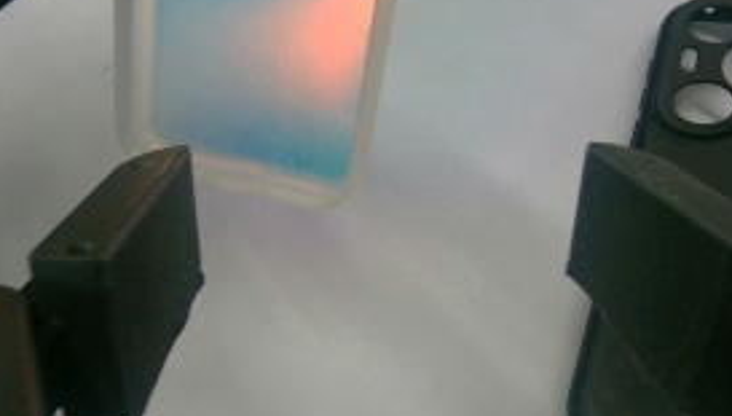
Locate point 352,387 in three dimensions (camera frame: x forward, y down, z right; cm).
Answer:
(18.8, 5.8, -0.5)

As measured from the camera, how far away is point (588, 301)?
17.9 centimetres

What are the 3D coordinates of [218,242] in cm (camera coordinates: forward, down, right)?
(23.7, 1.4, -6.0)

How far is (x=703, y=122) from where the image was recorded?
0.628 feet

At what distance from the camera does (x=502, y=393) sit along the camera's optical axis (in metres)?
0.173

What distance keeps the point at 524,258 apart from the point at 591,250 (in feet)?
0.312

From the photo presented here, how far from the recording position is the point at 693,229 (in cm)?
7.7

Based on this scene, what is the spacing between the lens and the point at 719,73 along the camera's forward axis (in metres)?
0.194

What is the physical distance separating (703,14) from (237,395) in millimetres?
212

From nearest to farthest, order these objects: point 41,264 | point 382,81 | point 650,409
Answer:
point 41,264, point 650,409, point 382,81

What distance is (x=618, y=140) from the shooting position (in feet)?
0.671

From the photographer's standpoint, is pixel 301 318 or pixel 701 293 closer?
pixel 701 293

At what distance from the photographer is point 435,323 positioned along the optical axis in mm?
191

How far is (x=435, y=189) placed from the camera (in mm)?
218

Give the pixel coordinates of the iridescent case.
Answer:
(266, 22)

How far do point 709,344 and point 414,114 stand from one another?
0.577ft

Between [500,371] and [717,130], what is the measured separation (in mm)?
101

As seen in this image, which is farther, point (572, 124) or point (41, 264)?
point (572, 124)
